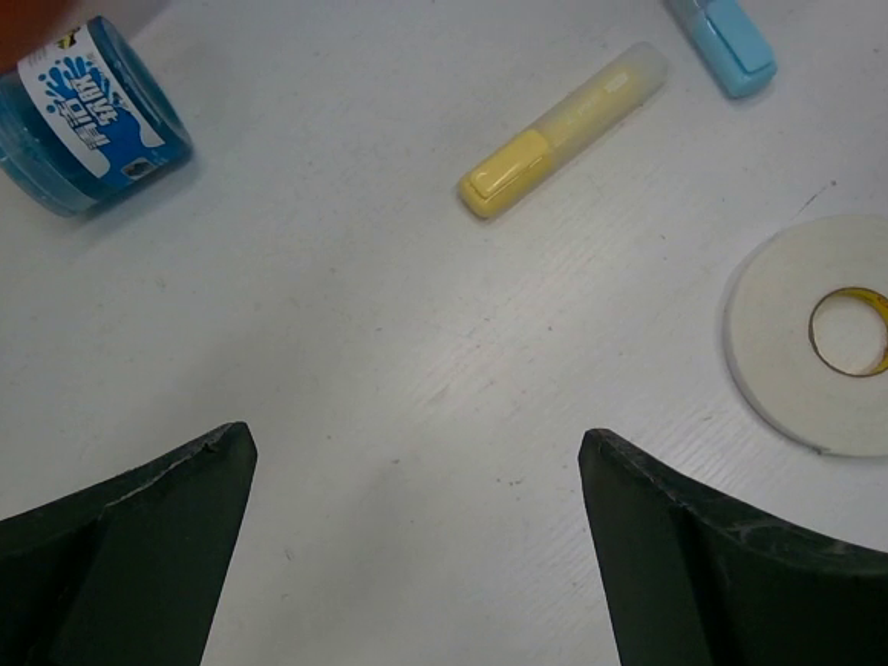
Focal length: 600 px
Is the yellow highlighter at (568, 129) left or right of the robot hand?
right
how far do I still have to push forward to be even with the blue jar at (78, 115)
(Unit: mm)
166 mm
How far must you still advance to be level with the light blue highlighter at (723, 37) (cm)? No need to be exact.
22 cm
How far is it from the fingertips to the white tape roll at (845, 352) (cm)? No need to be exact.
23 cm
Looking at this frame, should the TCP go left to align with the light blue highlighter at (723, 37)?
no
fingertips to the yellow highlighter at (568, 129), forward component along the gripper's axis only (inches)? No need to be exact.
7 in
